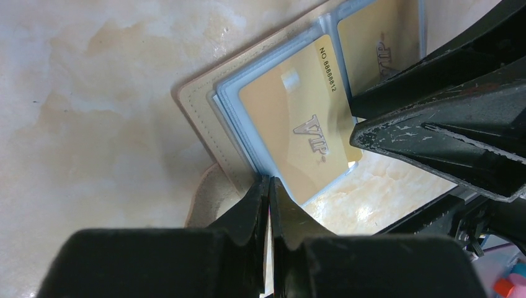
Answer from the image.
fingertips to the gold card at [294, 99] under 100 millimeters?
yes
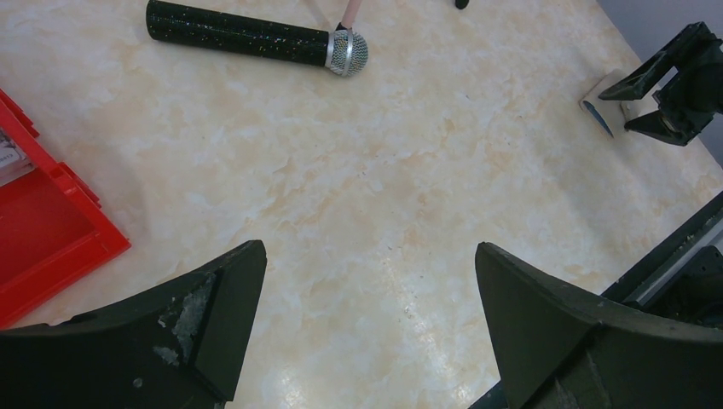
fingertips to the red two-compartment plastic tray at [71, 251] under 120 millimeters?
no
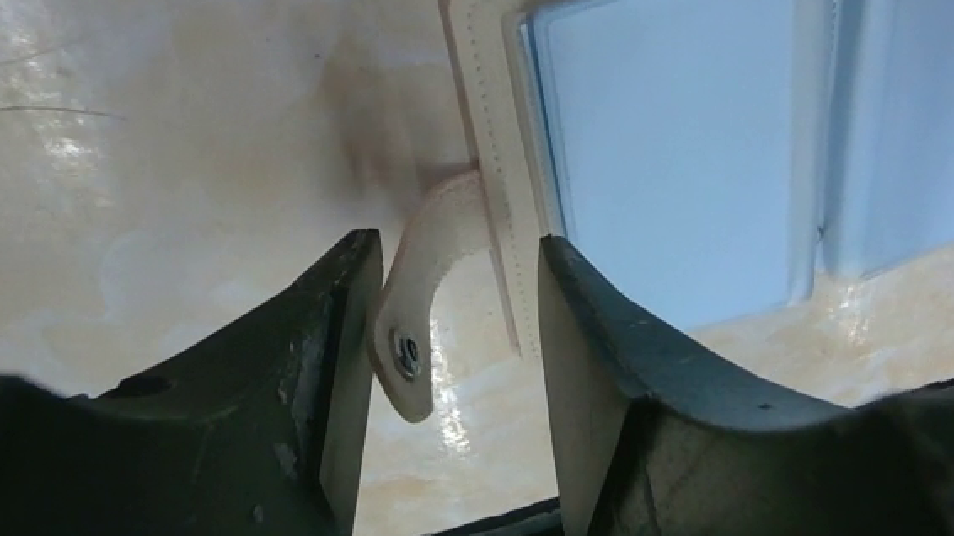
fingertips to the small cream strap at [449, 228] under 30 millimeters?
yes
